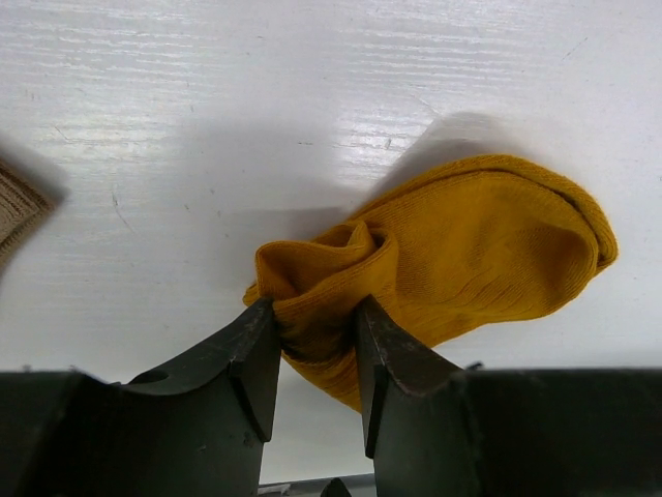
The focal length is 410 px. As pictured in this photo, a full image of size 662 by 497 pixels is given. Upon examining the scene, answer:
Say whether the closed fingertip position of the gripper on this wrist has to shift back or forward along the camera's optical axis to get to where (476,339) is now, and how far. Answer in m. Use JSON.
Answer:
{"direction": "forward", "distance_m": 0.048}

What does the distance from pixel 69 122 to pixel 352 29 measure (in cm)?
8.5

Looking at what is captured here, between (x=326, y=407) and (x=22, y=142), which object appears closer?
(x=22, y=142)

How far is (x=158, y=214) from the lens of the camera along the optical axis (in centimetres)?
13.6

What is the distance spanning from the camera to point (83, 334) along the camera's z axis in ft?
0.524

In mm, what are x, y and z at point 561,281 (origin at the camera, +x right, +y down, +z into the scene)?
(84, 10, 148)

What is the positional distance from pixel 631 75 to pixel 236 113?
130mm

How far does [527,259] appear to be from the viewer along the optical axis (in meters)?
0.150

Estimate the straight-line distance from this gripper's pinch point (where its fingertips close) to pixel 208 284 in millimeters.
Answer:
43

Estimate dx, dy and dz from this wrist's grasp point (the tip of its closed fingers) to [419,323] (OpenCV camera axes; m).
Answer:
(0.042, 0.013, 0.020)

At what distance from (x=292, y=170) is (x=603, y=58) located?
0.106m

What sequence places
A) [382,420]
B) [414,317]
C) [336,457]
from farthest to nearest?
[336,457]
[414,317]
[382,420]

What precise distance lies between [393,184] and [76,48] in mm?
101

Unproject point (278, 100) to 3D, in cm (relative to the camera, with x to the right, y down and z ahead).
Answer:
(-1.7, -4.6, 12.1)

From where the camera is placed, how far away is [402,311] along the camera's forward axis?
6.41 inches

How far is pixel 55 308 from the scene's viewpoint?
15.1cm

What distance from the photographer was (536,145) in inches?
5.61

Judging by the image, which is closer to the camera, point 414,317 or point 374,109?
point 374,109

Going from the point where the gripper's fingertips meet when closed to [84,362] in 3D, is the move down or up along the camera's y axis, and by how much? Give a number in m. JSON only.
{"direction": "down", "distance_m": 0.029}

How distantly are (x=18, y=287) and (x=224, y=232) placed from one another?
0.253ft

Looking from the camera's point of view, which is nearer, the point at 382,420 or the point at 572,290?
the point at 382,420

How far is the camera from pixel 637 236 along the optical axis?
17.5 cm

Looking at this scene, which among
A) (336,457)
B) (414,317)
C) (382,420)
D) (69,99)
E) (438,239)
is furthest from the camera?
(336,457)

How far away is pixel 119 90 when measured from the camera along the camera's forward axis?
0.113 m

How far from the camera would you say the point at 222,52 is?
0.112 meters

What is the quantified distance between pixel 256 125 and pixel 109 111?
0.042m

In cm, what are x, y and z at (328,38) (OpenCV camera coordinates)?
(-0.2, -6.1, 11.4)
